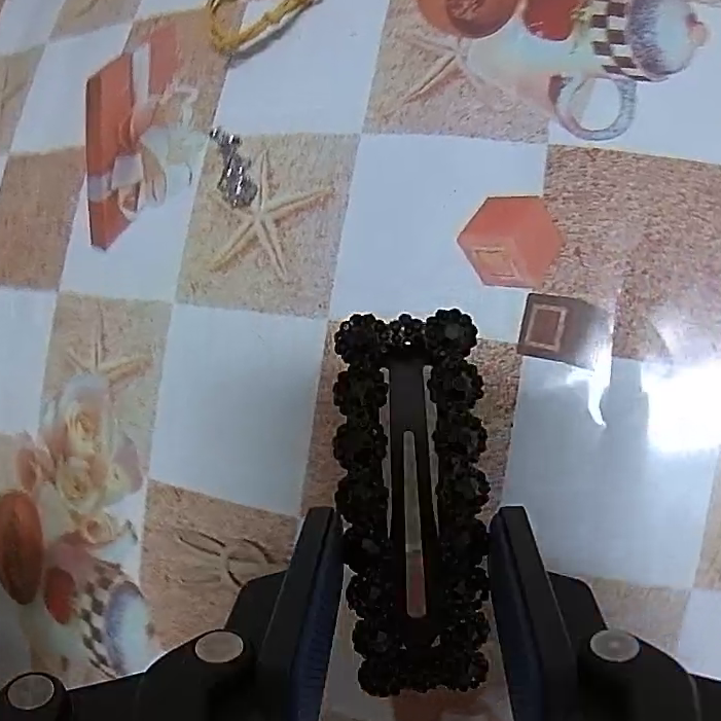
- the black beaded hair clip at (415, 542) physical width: 29 mm
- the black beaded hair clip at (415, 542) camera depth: 118 mm
